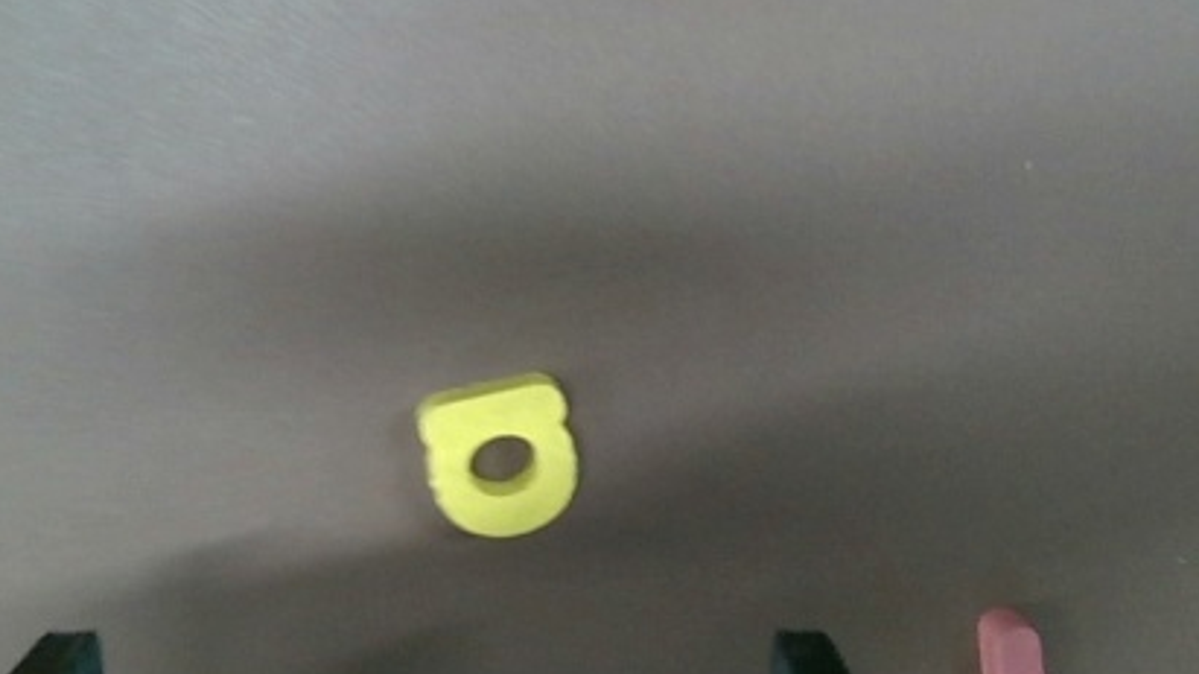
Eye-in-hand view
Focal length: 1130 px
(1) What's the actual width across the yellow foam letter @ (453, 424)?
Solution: 25 mm
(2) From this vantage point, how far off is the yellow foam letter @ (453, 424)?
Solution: 188 mm
